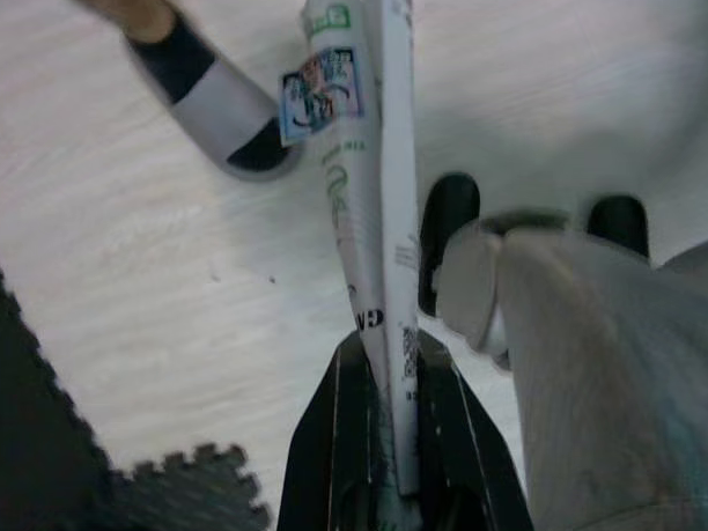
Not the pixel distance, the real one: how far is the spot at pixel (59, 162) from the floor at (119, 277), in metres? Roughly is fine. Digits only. 0.18
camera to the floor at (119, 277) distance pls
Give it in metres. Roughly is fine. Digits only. 0.71
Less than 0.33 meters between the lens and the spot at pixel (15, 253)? no
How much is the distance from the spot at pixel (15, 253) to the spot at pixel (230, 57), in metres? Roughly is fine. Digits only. 0.45
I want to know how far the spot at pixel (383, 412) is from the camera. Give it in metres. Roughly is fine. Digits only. 0.08
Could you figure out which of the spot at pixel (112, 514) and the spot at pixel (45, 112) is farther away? spot at pixel (112, 514)
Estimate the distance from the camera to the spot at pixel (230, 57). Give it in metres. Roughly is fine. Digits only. 0.63
